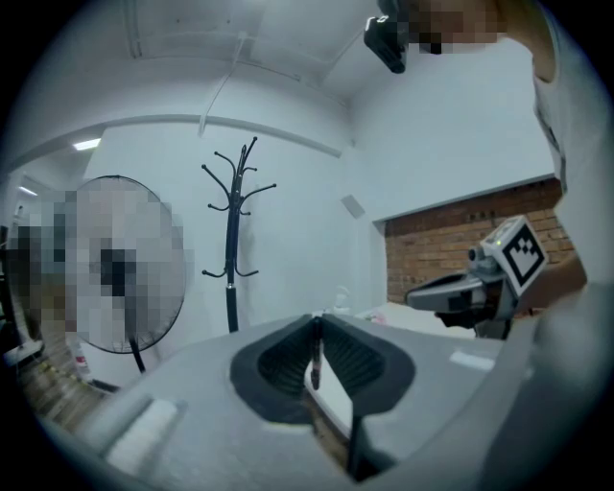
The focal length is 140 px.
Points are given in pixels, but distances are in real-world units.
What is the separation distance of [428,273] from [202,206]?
154.3cm

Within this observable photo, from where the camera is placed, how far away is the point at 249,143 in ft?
2.925

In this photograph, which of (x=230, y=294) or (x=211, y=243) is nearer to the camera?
(x=230, y=294)

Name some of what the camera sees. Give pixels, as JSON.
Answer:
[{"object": "pen", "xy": [314, 347]}]

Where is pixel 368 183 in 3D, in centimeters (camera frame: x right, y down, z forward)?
(49.4, -52.6, 118.5)

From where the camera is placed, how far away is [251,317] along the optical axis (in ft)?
2.654

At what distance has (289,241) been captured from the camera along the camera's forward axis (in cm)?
97.0

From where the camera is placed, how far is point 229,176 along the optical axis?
2.683 feet

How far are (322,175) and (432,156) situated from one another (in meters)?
0.828

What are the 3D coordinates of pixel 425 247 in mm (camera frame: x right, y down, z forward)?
(807, 37, 888)

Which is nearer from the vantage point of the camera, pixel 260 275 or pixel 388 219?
pixel 260 275

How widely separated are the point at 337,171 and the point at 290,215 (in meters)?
0.645

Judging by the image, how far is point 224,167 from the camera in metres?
0.803

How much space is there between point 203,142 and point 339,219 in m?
1.181

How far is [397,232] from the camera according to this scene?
1.099 m

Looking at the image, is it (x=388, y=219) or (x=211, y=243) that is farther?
(x=388, y=219)

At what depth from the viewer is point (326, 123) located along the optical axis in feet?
3.854

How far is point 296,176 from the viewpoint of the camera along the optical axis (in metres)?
1.045
